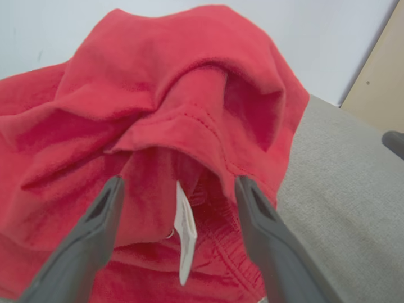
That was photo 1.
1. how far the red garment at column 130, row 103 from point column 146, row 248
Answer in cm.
approx 7.1 cm
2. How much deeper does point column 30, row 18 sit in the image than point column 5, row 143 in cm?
30.5 cm, approximately.
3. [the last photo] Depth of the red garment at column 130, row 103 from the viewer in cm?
I'd estimate 11.8 cm.
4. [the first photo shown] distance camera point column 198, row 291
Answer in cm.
It's 13.5 cm away.
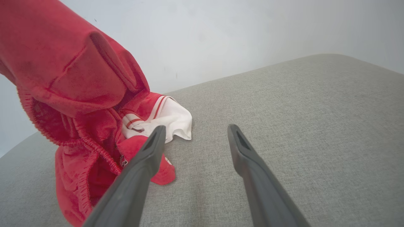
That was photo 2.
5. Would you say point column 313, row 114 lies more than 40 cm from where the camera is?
No.
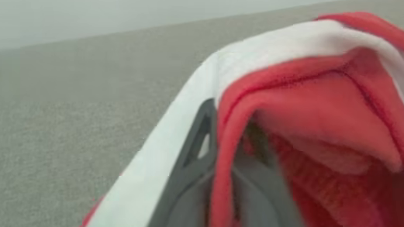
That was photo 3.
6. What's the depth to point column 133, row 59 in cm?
About 35.8 cm from the camera.
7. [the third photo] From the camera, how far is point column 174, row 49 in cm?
Looks like 37.1 cm.
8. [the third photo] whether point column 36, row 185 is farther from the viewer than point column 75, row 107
No.
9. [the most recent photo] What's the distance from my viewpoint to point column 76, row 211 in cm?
About 21.5 cm from the camera.
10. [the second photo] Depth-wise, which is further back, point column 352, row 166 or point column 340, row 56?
My answer is point column 340, row 56.
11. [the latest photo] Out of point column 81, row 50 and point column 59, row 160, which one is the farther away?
Farther: point column 81, row 50
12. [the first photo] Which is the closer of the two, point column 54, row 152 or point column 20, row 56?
Point column 54, row 152 is closer to the camera.
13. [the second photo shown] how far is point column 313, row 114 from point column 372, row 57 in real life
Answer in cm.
Straight line: 60.2 cm.
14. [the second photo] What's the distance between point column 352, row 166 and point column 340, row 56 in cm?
Somewhere around 36.3 cm.
